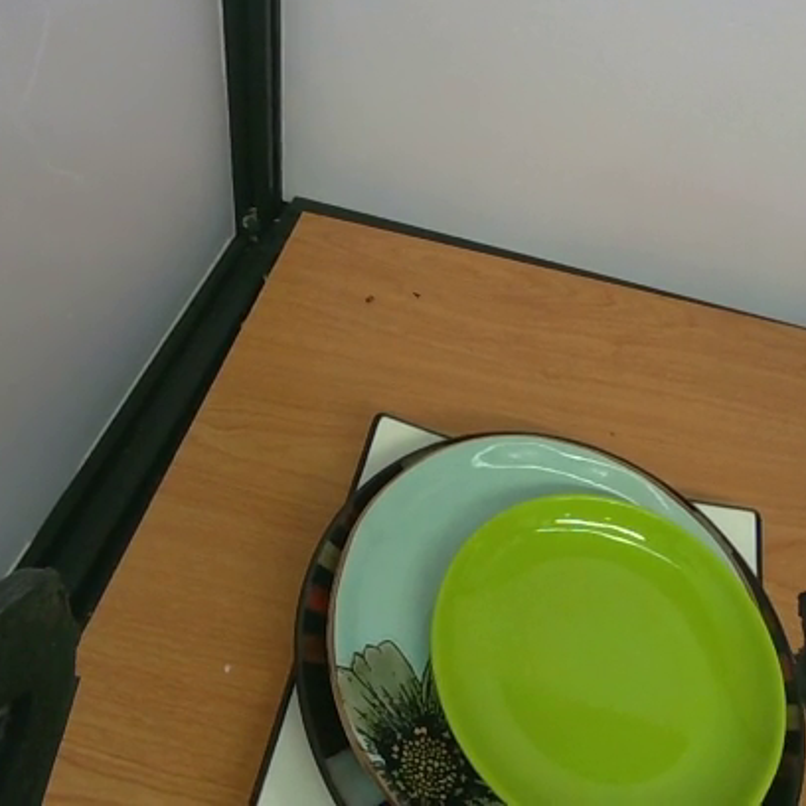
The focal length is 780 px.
1. If the goal is to move the gripper toward the flowered plate seen at (471, 479), is the correct sideways direction left or right?
right
2. Assume the lime-green plate seen at (607, 668) stays where it is. Does the gripper need to move right to align with it? (Y/N)
Y
3. With respect to the image's vertical axis, is the flowered plate seen at (471, 479) displaced down or up from the lime-green plate seen at (607, 668)?
up
